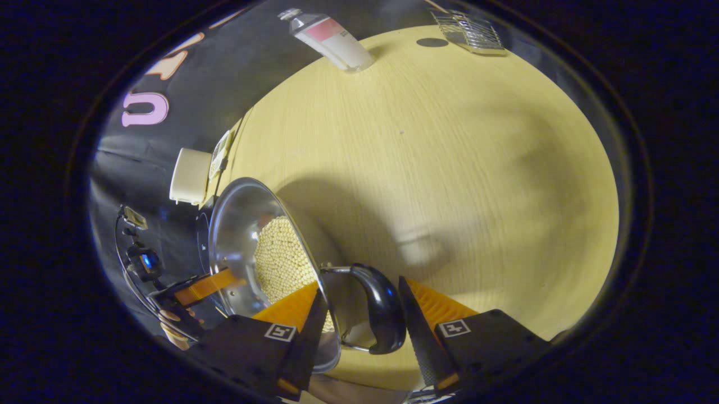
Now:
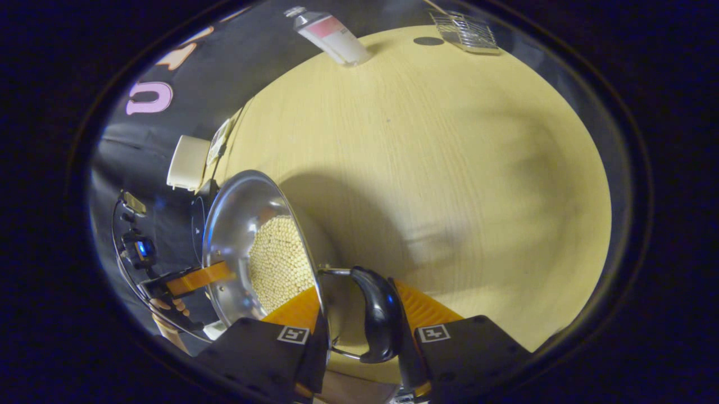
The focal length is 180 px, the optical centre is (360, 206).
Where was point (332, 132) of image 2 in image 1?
[338, 142]
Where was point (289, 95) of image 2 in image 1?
[289, 103]
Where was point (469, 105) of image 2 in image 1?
[479, 109]
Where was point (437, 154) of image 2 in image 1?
[452, 162]
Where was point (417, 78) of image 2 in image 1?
[422, 82]
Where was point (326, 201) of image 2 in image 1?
[336, 216]
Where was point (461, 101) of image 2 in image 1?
[470, 105]
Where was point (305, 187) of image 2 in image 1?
[314, 201]
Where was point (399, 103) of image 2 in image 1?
[406, 109]
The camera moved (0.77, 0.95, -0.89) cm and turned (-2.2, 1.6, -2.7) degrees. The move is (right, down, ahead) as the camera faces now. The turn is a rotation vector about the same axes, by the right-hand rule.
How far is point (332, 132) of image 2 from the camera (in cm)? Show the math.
In image 1: (338, 142)
Lens distortion: too large to triangulate
Depth ≈ 21.1 cm
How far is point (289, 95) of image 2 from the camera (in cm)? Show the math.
In image 1: (289, 103)
Lens distortion: too large to triangulate
Depth ≈ 28.2 cm
